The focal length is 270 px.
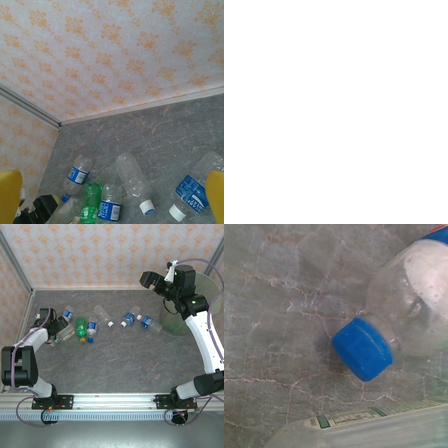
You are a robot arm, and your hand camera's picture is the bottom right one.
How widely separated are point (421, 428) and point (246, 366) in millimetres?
95

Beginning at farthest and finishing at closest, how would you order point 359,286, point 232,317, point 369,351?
point 359,286
point 232,317
point 369,351

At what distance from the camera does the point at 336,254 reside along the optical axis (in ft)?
0.56

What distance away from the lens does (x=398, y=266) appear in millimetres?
136

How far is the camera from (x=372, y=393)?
6.72 inches

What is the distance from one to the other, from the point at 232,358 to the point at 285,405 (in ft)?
0.13

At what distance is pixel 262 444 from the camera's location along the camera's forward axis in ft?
0.50

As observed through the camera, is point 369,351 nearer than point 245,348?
Yes

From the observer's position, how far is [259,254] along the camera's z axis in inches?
6.21

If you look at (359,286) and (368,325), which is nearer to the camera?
(368,325)

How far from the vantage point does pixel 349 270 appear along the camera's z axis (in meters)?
0.17

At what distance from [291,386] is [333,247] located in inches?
3.48

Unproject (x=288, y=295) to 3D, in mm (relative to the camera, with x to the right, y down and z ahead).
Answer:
(-28, -24, 161)

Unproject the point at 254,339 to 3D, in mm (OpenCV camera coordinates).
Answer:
(-46, 2, 154)

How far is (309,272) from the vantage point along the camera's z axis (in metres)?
0.17

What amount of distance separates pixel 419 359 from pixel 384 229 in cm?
9.0

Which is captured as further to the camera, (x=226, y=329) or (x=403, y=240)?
(x=403, y=240)

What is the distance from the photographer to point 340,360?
0.17m

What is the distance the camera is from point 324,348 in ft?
0.54

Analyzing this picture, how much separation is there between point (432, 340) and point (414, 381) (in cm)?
5.2

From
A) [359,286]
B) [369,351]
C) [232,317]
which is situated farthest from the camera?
[359,286]

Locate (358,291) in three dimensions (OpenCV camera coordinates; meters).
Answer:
(0.014, -0.029, 0.172)
